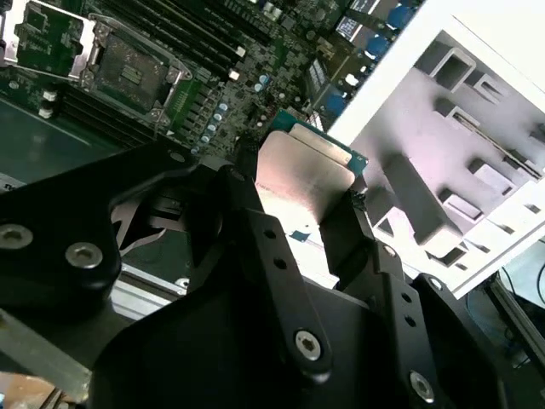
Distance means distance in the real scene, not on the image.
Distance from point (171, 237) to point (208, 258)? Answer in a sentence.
That's roughly 24.1 cm.
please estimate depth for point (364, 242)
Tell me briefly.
Maybe 12.3 cm.
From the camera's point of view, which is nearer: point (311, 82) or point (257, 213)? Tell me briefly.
Should be point (257, 213).
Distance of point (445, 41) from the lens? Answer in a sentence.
I'd say 31.8 cm.
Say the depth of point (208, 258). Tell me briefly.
9.6 cm, roughly.
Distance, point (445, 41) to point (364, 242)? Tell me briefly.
Approximately 28.9 cm.
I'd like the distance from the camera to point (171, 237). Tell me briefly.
Around 32.4 cm.
